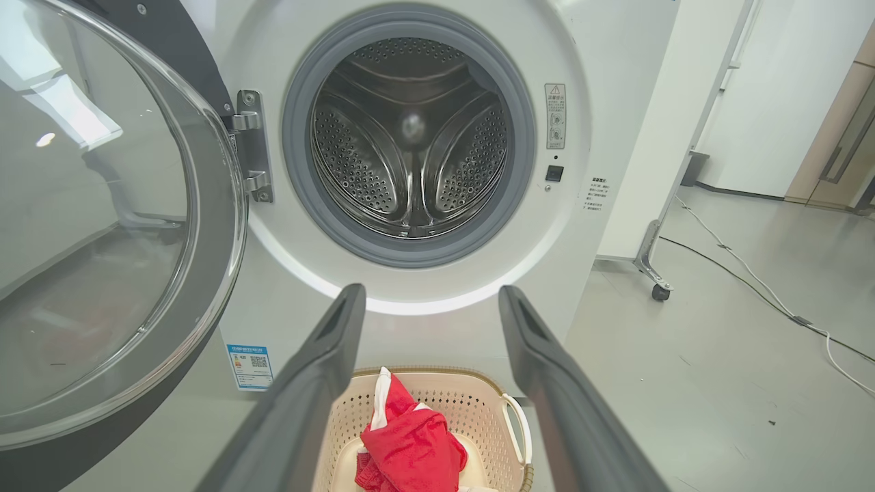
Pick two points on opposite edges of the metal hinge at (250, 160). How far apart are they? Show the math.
Actual size ≈ 13.3 cm
Opposite edges: (241, 90), (255, 200)
Size in the image = √((255 - 241)² + (200 - 90)²) = 111 px
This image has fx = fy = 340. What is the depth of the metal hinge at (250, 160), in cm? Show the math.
Distance from the camera = focal length · actual size / size in the image = 340 · 13.3 / 111 = 40.7 cm
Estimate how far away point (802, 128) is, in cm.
234.9
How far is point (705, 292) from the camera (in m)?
1.157
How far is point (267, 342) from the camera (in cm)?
52.6
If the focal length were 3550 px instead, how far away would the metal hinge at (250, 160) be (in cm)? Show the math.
Distance from the camera = focal length · actual size / size in the image = 3550 · 13.3 / 111 = 425.4 cm
